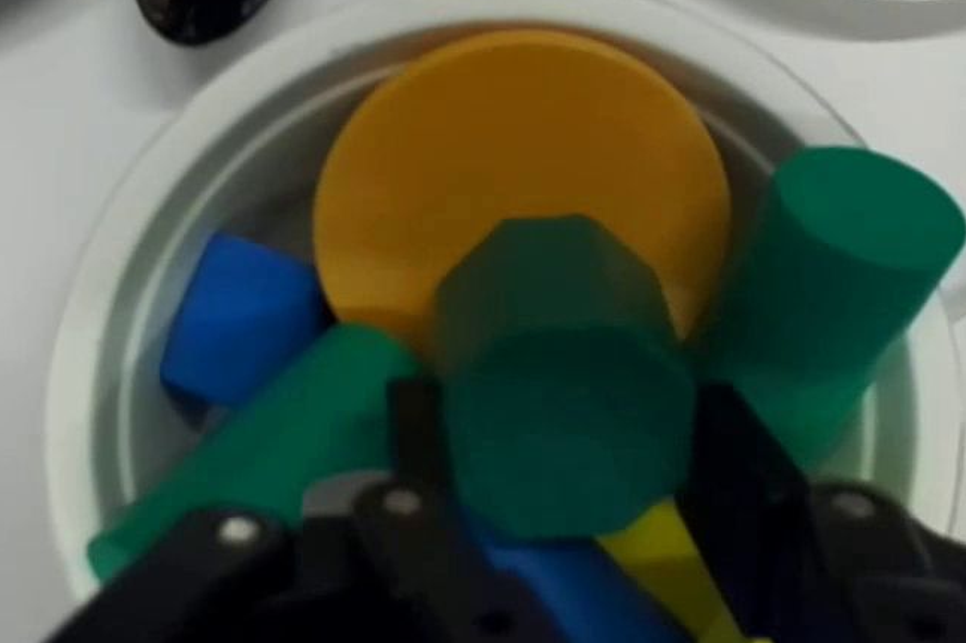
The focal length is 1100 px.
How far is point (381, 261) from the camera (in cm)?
19.1
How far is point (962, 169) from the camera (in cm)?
24.0
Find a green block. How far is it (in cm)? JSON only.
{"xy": [553, 339], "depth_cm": 15.3}
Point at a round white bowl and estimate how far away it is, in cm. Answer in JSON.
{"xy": [227, 167], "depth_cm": 18.5}
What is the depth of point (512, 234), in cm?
18.0
